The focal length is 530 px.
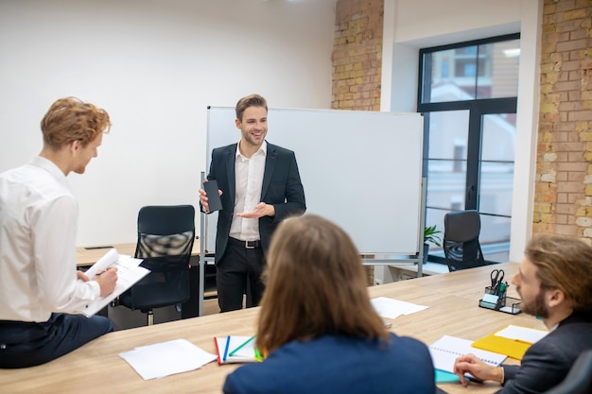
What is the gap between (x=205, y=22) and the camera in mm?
4914

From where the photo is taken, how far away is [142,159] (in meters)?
4.59

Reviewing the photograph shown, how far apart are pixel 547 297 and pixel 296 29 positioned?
4.57 metres

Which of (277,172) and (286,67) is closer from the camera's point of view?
(277,172)

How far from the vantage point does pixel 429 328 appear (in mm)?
2324

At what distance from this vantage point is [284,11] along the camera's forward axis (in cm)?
546

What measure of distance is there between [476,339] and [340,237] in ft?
4.60

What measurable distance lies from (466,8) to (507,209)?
5.87 ft

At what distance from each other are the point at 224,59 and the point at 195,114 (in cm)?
64

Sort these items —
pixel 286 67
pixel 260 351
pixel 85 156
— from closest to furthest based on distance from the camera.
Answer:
1. pixel 260 351
2. pixel 85 156
3. pixel 286 67

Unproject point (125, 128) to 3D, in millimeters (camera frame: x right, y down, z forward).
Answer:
(-1445, -584, 4500)

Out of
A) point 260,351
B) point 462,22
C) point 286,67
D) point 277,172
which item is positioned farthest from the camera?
point 286,67

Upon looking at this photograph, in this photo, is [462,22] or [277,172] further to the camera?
[462,22]

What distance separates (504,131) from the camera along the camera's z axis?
4820 mm

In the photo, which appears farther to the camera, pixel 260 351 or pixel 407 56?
pixel 407 56

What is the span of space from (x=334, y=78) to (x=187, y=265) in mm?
3044

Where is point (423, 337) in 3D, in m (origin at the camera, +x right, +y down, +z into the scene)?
(0.52, 0.58, 2.19)

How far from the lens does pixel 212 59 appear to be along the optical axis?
4.98 meters

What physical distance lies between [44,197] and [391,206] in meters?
3.03

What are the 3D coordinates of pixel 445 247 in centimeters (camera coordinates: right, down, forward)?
(110, 37, 389)

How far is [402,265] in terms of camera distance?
4957 millimetres

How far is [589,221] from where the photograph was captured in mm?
3885

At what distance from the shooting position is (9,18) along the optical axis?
13.0 feet
